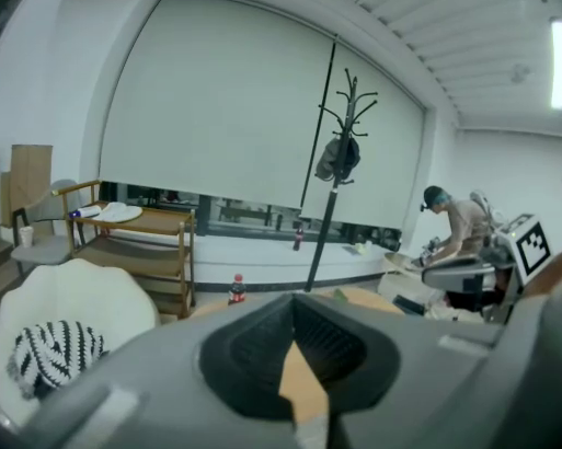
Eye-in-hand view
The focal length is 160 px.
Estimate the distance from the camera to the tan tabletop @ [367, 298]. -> Approx. 0.82 meters.
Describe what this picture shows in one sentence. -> A fisheye view past a grey and black gripper shows a bright room with pale window blinds, a dark coat stand holding a hat, a wooden shelf cart, chairs, and a person in a cap bending over on the right.
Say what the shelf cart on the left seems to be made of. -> Wood, by the look of it
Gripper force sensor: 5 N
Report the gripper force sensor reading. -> 5 N
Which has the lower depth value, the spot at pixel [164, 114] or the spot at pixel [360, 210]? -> The spot at pixel [164, 114].
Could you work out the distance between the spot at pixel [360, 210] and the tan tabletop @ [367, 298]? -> Approx. 1.13 meters.
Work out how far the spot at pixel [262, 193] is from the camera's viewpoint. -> Approx. 1.32 meters.
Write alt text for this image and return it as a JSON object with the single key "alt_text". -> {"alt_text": "Wide-angle view from a gripper camera of a white room with large window blinds, a coat rack, a wooden cart, and a person leaning forward at the right."}
